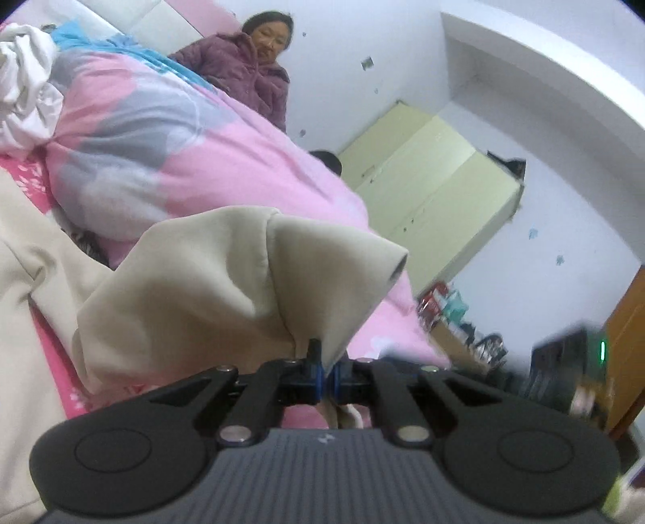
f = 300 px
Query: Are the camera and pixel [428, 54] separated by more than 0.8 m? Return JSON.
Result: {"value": true}
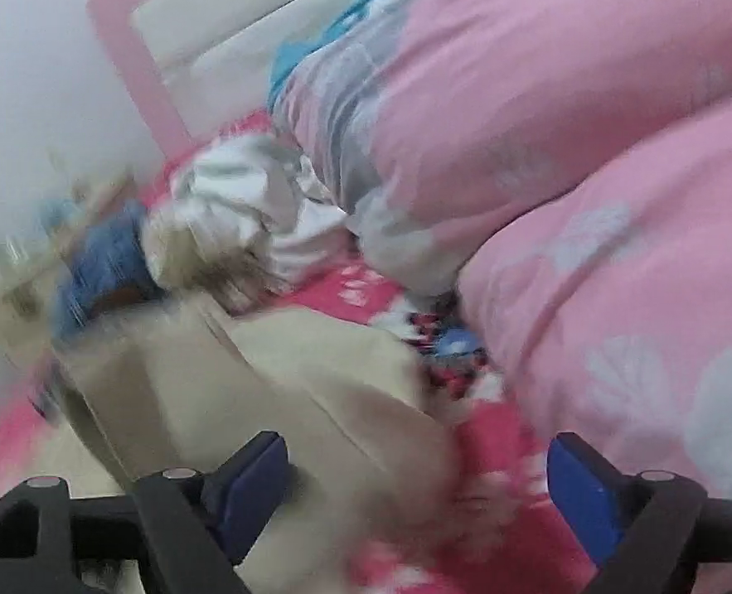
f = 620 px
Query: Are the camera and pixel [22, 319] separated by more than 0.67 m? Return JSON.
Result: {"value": true}
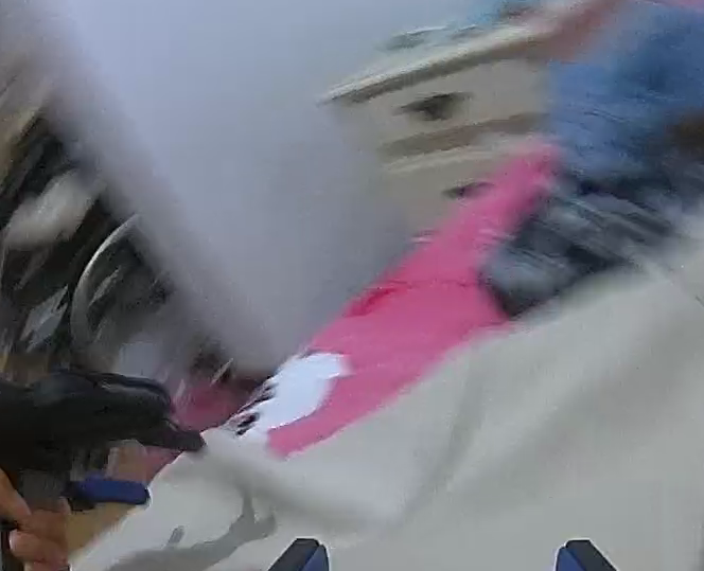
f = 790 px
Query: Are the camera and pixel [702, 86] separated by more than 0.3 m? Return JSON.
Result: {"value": true}
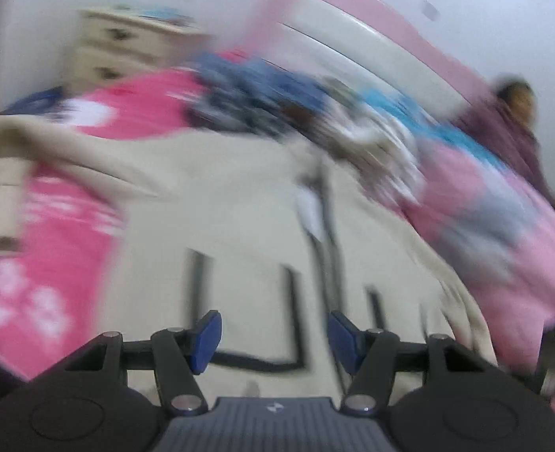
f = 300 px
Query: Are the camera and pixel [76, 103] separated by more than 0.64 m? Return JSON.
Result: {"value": false}
